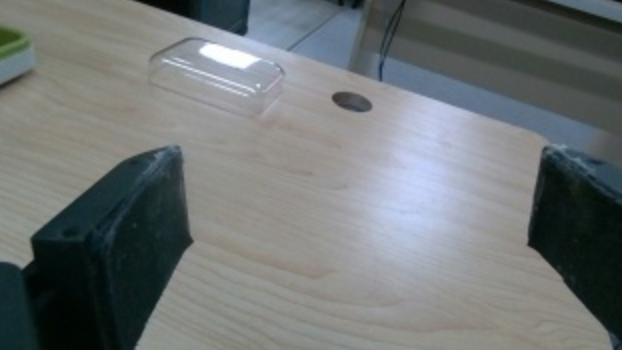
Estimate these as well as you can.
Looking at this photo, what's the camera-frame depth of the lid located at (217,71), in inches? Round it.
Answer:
18 inches
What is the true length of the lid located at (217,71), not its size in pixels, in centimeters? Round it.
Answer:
14 centimeters
